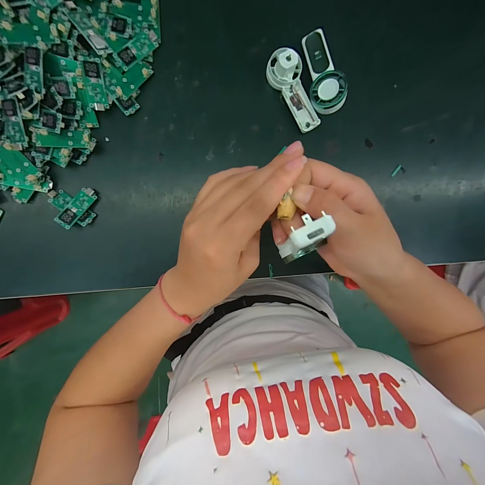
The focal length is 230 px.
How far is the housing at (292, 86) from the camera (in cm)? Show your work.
Endpoints: (277, 49), (304, 133)
True span ≈ 10.3 cm
Span in pixels = sqrt((304 - 277)^2 + (133 - 49)^2) = 88 px
Depth = focal length * true span / span in pixels = 230 * 10.3 / 88 = 26.9 cm
